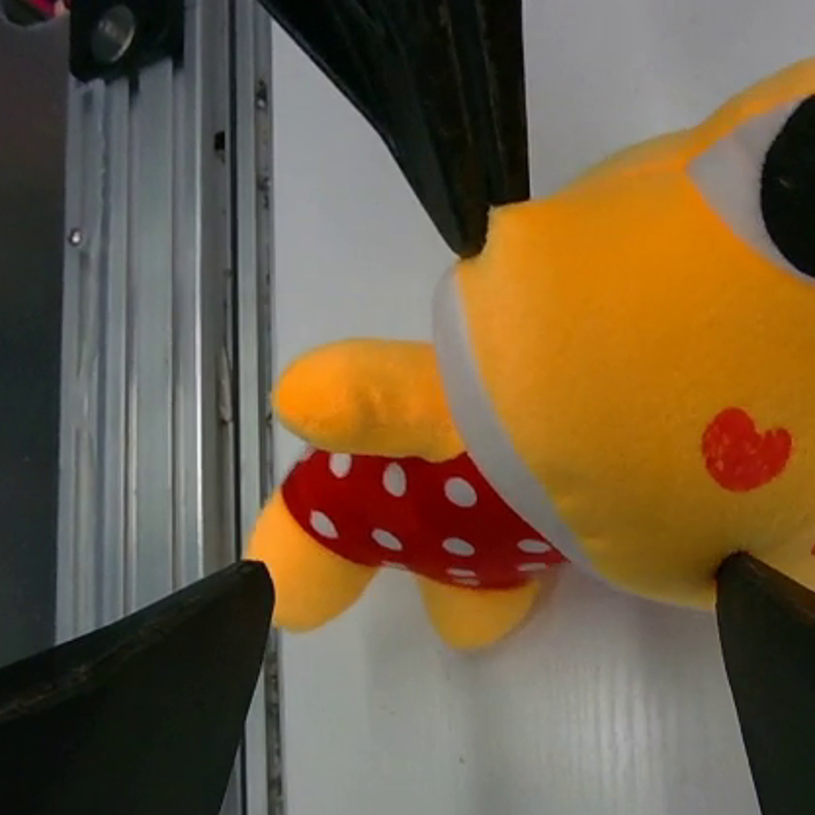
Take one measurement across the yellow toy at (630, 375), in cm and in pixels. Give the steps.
Real size ≈ 7.1 cm
Edge pixels: (545, 198), (720, 561)
Size in pixels = √((720 - 545)² + (561 - 198)²) = 403 px
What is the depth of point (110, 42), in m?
0.392
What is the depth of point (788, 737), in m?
0.110
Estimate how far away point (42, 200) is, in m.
0.408
